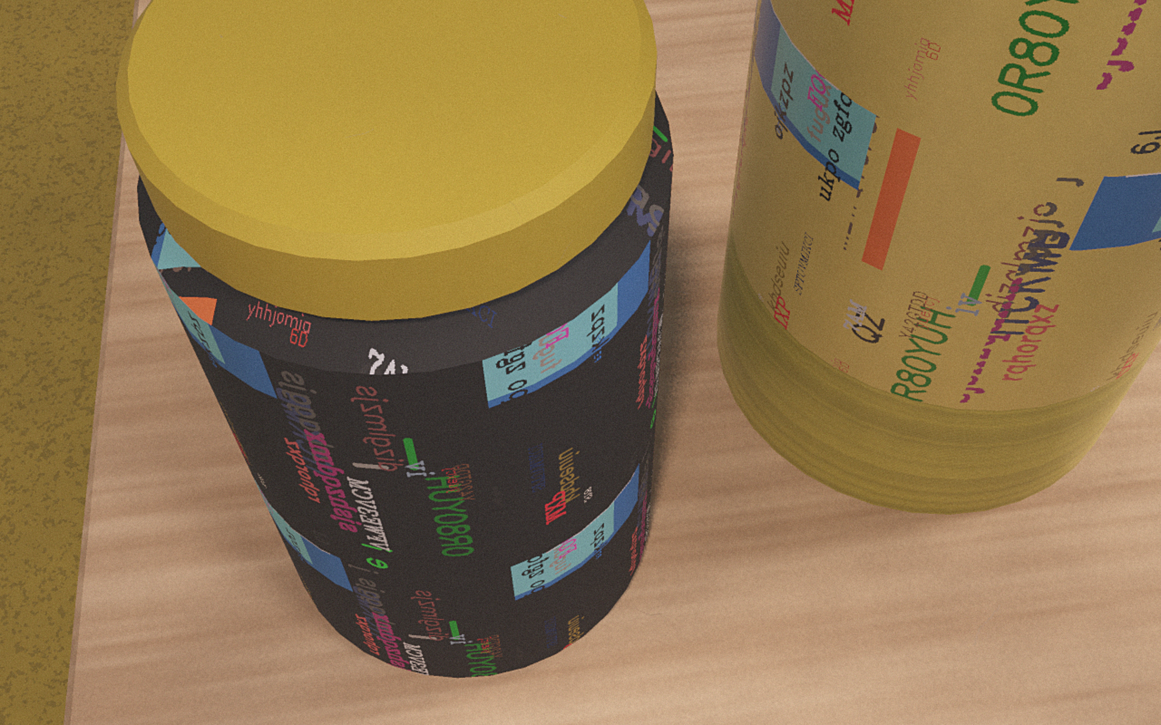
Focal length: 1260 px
Camera-to-pixel 637,575 range (cm)? -> 25.1 cm
Camera-to-jar at pixel 421,296 range (cm)? -> 14.3 cm
Camera-to-pixel 721,320 range (cm)? -> 27.3 cm
Camera-to-pixel 657,440 range (cm)? -> 26.9 cm
Camera-to-pixel 806,308 range (cm)? -> 22.5 cm
Camera-to-pixel 990,473 range (cm)? -> 24.5 cm
How far apart are pixel 806,308 and the jar at pixel 421,296 in real space, point to point (cm)? -> 10.1 cm
I need to know which is nearer the camera, pixel 977,314 or pixel 353,219. -> pixel 353,219
